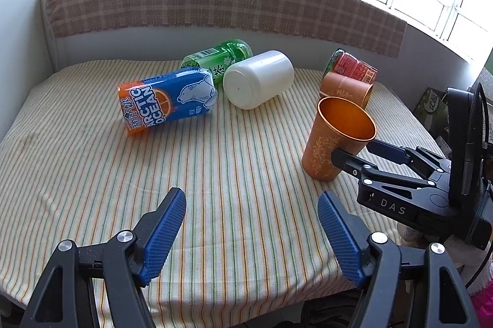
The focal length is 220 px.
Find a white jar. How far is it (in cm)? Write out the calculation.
Position in the image: (262, 77)
Edge pixels: (247, 59), (270, 98)
Size in the image = √((270 - 247)² + (98 - 59)²) = 45 px
True size ≈ 6.5 cm
Depth = focal length · true size / size in the image = 220 · 6.5 / 45 = 31.8 cm
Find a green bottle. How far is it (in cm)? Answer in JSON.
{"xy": [219, 57], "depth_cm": 33.3}
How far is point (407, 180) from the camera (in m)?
0.149
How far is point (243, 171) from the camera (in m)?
0.254
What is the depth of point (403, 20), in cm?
45.5
